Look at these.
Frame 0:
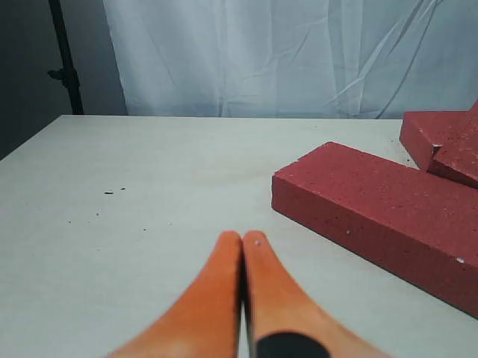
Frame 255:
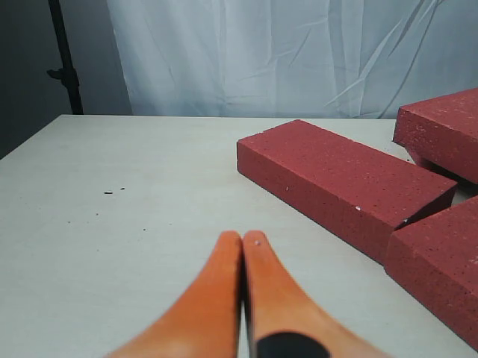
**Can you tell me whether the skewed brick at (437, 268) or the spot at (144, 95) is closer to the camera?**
The skewed brick at (437, 268) is closer.

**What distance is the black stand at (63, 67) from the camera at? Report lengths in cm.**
It's 71.2 centimetres away.

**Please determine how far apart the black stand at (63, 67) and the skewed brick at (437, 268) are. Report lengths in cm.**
Approximately 69.8 centimetres.

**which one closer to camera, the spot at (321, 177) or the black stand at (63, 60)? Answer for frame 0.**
Closer: the spot at (321, 177)

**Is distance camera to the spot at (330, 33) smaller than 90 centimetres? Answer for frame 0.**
yes

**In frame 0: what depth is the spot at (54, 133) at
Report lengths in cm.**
Maybe 65.6 centimetres.

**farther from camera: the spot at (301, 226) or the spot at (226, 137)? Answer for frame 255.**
It's the spot at (226, 137).

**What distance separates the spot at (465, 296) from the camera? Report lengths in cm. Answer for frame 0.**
Around 31.1 centimetres.

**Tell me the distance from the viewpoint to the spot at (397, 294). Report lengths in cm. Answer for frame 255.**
The spot at (397, 294) sits about 33.6 centimetres away.

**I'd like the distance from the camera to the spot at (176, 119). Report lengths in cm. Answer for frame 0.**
It's 70.5 centimetres away.

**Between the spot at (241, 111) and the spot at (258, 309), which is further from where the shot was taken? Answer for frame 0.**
It's the spot at (241, 111).

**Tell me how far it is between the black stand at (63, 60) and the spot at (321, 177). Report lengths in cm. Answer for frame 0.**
About 56.0 centimetres.

